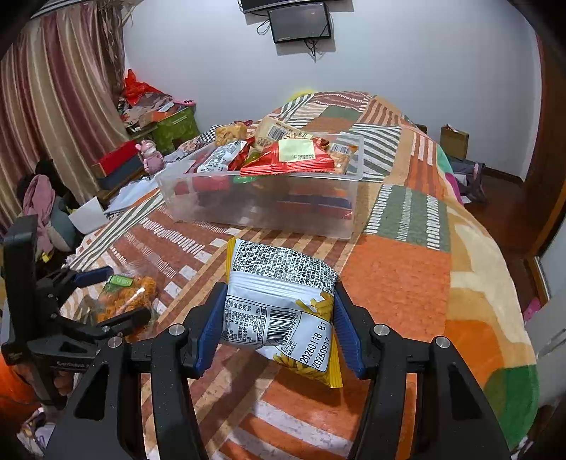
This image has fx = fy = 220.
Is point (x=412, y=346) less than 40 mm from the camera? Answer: No
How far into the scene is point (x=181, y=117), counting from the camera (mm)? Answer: 1501 mm
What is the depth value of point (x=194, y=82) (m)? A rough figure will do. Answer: 1.45 m
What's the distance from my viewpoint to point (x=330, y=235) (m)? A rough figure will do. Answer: 0.22 m
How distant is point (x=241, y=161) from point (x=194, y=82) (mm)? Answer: 1813 mm
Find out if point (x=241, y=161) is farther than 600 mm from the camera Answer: No
